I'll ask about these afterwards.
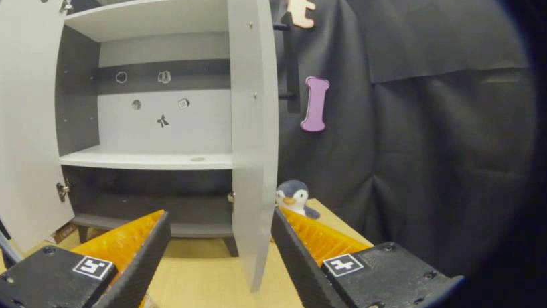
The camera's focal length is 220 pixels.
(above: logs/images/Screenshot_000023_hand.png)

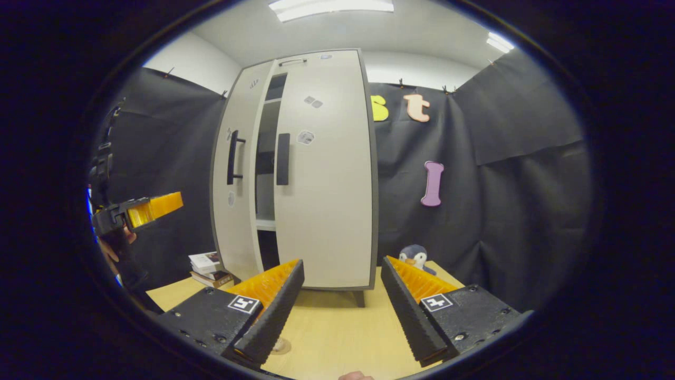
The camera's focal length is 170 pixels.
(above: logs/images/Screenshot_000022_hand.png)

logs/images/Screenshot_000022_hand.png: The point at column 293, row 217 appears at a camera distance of 0.425m.
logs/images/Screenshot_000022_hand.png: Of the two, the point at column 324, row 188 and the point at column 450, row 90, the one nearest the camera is the point at column 324, row 188.
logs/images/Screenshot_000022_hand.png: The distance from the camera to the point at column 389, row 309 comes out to 0.437m.
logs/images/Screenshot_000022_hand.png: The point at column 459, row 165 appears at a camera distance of 0.820m.
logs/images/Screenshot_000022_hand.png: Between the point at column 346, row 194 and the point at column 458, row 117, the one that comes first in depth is the point at column 346, row 194.
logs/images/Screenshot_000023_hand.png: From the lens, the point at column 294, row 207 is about 0.710m away.
